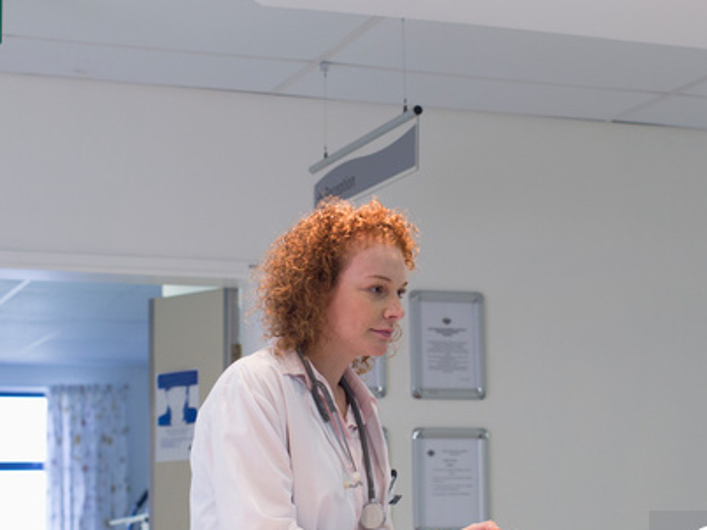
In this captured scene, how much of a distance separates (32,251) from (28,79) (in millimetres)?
642

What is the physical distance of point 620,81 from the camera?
16.4ft

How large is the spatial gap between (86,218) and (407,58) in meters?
1.31

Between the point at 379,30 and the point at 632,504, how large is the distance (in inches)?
89.3

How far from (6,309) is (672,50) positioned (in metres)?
6.25

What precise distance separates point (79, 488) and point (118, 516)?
1.61 feet

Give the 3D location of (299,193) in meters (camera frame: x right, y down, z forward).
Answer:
(-0.21, -0.28, 5.06)

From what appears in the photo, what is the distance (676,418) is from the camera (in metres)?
5.43

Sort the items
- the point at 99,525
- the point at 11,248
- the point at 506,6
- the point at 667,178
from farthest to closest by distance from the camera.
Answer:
the point at 99,525
the point at 667,178
the point at 11,248
the point at 506,6

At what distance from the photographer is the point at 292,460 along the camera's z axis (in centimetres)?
183

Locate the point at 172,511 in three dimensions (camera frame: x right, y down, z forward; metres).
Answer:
(-0.74, 1.01, 5.27)

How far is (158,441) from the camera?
545 cm

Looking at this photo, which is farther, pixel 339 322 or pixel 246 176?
pixel 246 176

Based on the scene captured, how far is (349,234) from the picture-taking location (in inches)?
82.6

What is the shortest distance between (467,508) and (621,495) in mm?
709

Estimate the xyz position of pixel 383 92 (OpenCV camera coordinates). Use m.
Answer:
(0.12, -0.67, 5.05)

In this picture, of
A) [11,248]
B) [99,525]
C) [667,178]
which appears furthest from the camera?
[99,525]

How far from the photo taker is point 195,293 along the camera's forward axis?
17.3ft

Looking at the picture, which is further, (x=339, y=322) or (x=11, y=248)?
(x=11, y=248)

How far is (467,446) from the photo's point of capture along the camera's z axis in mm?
5065

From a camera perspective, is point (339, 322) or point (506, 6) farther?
point (506, 6)

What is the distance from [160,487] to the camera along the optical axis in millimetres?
5350

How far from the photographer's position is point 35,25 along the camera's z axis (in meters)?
4.30
